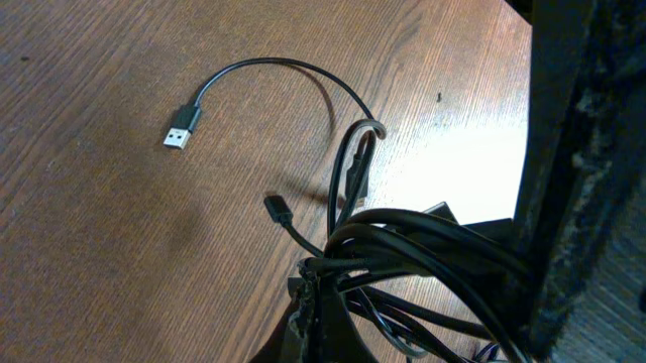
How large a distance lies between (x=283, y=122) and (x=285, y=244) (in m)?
0.086

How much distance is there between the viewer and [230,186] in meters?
0.212

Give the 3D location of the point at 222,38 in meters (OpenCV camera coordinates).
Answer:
(-0.073, -0.104, 0.236)

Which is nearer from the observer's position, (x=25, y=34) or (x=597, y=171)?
(x=597, y=171)

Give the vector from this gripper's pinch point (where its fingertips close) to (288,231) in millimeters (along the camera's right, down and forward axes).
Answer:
(-22, -2, 115)

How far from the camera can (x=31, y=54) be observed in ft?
0.646

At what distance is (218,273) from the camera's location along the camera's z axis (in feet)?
0.648

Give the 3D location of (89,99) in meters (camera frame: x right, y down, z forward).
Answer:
(-0.144, -0.051, 0.200)

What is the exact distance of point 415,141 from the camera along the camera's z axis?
264 millimetres

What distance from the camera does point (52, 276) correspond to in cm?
17.3

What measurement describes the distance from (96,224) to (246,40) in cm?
15.8

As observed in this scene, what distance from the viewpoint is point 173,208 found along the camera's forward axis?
19.9cm

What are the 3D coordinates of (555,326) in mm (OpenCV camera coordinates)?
(34, 21, 48)

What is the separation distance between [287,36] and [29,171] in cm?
18.7

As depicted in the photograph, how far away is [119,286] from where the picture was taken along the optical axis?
18.1 centimetres

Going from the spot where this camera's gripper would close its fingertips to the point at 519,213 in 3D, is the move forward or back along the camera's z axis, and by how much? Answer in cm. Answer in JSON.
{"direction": "back", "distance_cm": 4.0}

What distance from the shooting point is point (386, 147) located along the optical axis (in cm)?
25.4

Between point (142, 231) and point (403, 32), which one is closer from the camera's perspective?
point (142, 231)

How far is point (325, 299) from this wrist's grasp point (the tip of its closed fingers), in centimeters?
1.7

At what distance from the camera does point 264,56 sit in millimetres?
242

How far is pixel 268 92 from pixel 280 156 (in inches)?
1.93

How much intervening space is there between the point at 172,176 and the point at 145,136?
0.101ft

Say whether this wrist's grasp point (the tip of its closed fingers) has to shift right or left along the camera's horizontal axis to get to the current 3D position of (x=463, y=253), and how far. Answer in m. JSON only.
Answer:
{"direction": "right", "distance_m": 0.030}

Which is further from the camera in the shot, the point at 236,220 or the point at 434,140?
the point at 434,140

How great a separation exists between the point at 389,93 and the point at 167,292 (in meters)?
0.213

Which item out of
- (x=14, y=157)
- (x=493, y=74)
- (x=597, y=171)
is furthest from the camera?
(x=493, y=74)

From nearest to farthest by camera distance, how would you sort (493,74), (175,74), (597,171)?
1. (597,171)
2. (175,74)
3. (493,74)
